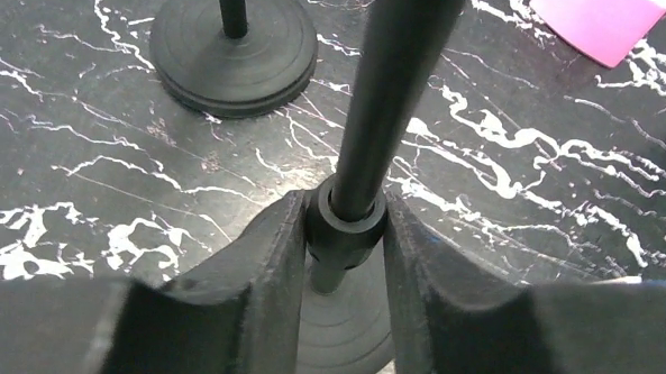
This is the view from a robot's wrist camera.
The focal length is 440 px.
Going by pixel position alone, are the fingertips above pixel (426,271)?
Yes.

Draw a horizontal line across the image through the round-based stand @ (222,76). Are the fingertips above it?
No.

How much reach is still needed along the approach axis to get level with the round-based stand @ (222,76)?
Around 5.4 in to go.

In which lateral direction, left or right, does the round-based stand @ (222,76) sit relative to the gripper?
For the round-based stand @ (222,76), it's left.

